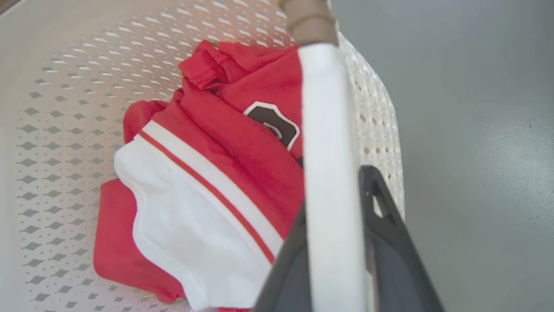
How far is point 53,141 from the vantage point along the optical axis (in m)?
0.248

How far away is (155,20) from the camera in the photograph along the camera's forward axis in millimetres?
182

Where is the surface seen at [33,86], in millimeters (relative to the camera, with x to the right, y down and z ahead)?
(-147, -43, 221)

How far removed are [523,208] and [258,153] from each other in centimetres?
20.7

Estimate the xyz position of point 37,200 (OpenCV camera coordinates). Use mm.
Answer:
(-161, 30, 247)

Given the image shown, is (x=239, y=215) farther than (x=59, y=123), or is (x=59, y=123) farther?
(x=59, y=123)

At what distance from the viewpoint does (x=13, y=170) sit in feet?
0.780

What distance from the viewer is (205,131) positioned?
18.9 centimetres

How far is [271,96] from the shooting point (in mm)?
176

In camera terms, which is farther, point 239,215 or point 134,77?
point 134,77

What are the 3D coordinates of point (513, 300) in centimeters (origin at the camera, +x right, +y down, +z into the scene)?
(18.3, 11.3, 22.6)

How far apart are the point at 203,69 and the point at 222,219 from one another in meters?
0.082

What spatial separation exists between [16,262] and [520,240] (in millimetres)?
355

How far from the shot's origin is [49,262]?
246mm

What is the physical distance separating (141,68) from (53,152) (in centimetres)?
8.6

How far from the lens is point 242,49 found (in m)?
0.184

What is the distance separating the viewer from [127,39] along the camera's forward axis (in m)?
0.201

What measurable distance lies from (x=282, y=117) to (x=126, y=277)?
0.516ft

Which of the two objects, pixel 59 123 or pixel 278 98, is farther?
pixel 59 123

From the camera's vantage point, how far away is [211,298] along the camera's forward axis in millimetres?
192

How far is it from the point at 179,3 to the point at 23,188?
6.80 inches
